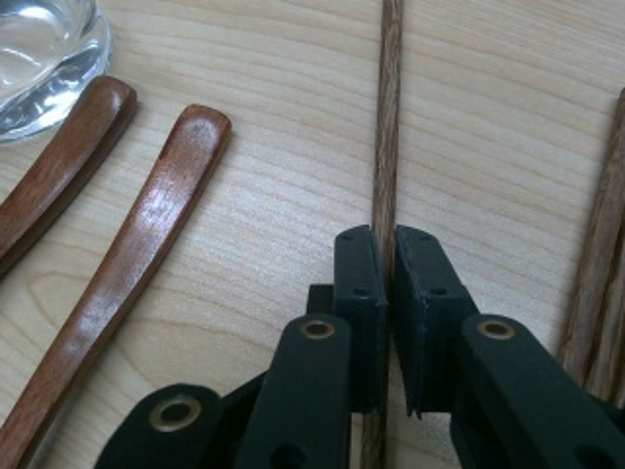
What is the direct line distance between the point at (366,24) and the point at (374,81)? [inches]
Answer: About 0.9 inches.
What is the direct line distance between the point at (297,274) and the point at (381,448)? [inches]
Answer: About 1.9 inches.
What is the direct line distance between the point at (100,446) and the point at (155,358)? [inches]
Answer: About 0.9 inches.
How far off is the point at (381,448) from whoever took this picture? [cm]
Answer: About 8.6 centimetres.
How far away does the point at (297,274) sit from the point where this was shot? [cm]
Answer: About 11.6 centimetres.
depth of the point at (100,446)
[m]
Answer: About 0.107 metres.
